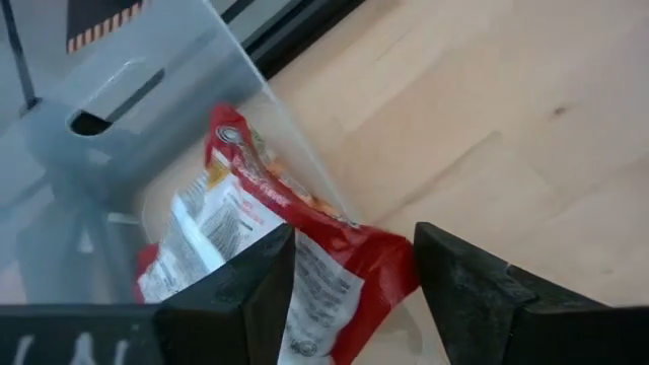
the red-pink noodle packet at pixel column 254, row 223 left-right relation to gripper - Left
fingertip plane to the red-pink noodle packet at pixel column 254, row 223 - 1.1 cm
